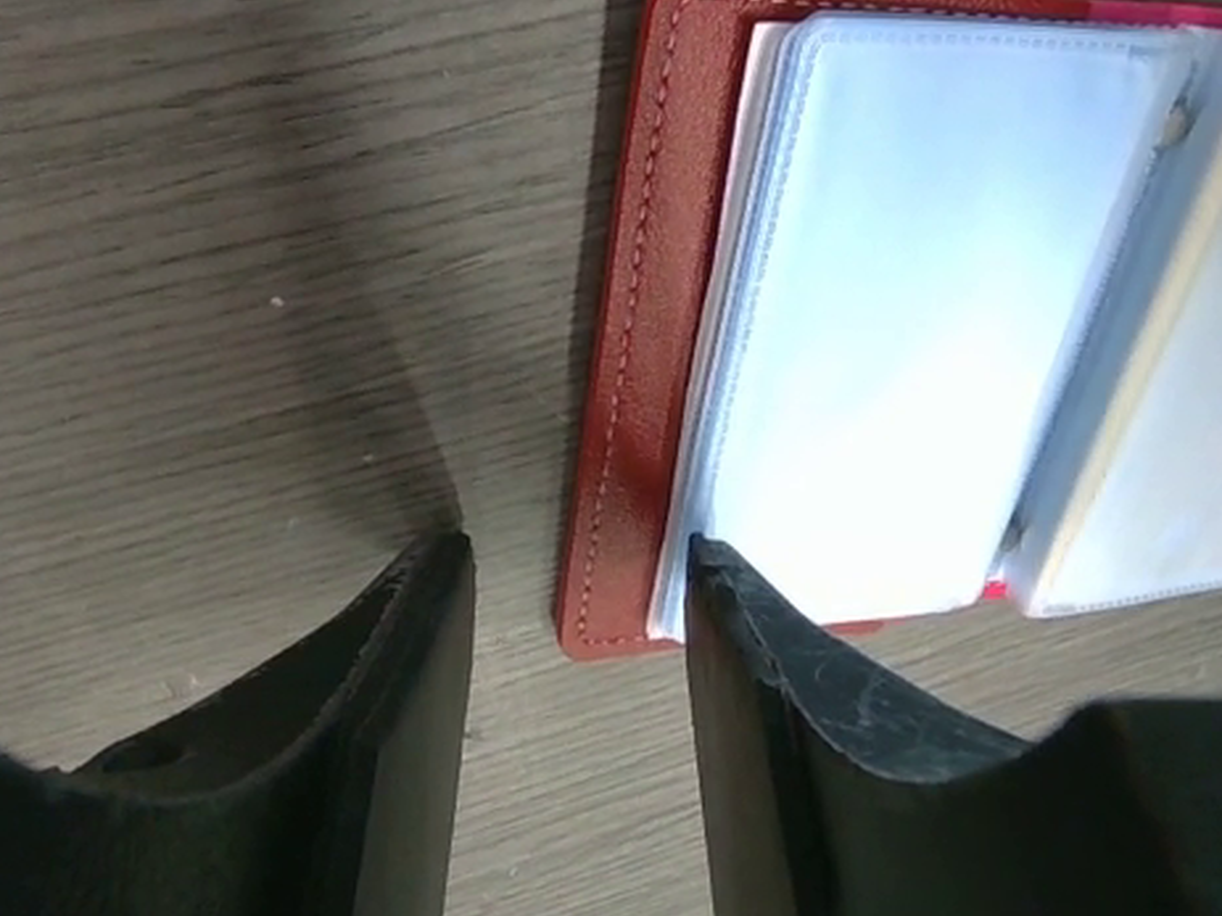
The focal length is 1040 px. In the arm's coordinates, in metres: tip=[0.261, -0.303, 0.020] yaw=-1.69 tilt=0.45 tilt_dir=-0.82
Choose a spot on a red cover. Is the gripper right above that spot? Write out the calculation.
Red cover: pixel (708, 3)
Going straight down, the gripper lands at: (570, 531)
Gap right in the image ≈ 0.016 m
Gap up in the image ≈ 0.072 m
Image right, in the arm's axes = (cos(yaw), sin(yaw)) = (cos(-1.69), sin(-1.69)) = (-0.119, -0.993)
Image up, in the arm's axes = (-sin(yaw), cos(yaw)) = (0.993, -0.119)
Move = gap right × image right + gap up × image up = 0.016 × (-0.119, -0.993) + 0.072 × (0.993, -0.119) = (0.070, -0.024) m
Goal = tip + move = (0.261, -0.303) + (0.070, -0.024) = (0.331, -0.327) m
Distance to move = √(0.070² + (-0.024)²) = 0.074 m
Lined up (within 0.02 m)? 0.074 ≥ 0.02, so no
